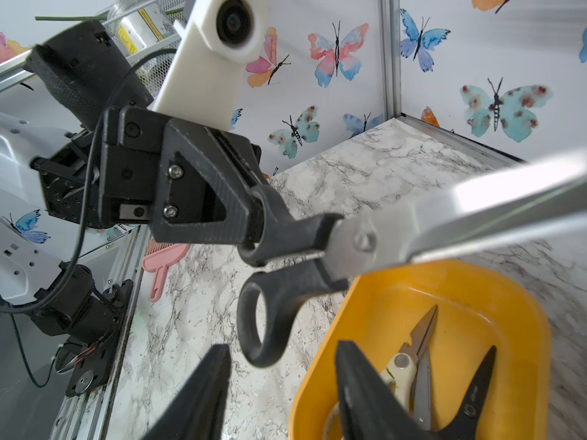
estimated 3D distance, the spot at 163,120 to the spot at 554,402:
37.9 centimetres
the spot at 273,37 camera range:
53.2 centimetres
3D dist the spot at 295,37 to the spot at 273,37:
4.9 centimetres
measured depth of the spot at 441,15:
47.9 centimetres
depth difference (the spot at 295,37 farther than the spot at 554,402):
30.4 centimetres
